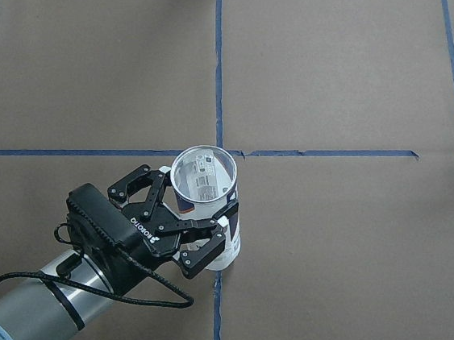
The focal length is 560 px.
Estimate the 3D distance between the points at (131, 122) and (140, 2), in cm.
24.0
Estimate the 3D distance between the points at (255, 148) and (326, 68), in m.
0.198
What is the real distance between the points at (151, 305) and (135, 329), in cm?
4.0
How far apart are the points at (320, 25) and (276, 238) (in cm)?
40.5
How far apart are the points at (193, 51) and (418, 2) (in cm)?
41.4
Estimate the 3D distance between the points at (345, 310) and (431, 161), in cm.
28.4
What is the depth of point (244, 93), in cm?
94.0
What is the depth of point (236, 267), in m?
0.829
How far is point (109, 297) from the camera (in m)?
0.581
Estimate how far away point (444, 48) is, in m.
0.974
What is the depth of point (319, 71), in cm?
95.0
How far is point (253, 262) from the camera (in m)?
0.833
